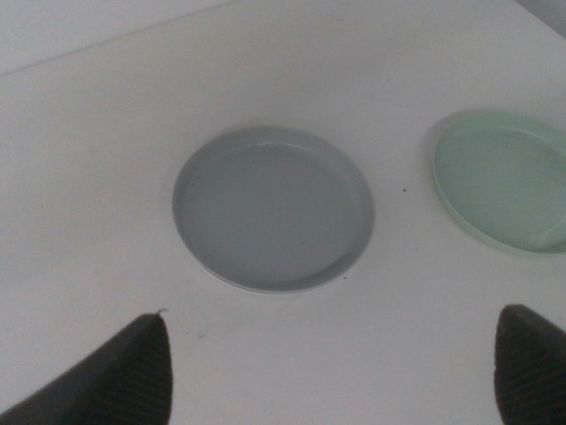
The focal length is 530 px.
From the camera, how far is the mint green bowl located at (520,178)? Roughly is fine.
57 cm.
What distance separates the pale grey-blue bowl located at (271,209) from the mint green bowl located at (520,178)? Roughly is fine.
27 cm.
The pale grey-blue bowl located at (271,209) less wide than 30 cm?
Yes.
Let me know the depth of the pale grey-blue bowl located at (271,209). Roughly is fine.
51 cm.
